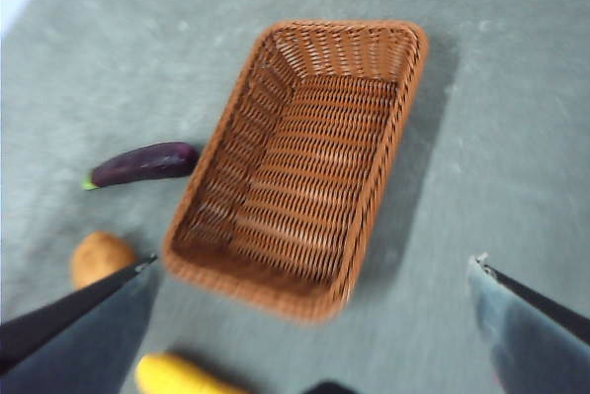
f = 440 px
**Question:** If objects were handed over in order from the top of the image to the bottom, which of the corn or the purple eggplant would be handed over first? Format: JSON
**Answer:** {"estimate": "the purple eggplant"}

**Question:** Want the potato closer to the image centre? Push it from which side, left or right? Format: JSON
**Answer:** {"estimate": "left"}

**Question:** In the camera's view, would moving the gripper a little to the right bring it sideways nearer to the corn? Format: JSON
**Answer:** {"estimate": "no"}

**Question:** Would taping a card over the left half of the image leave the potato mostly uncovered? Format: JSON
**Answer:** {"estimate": "no"}

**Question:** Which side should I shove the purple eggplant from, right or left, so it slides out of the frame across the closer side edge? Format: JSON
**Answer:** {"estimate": "right"}

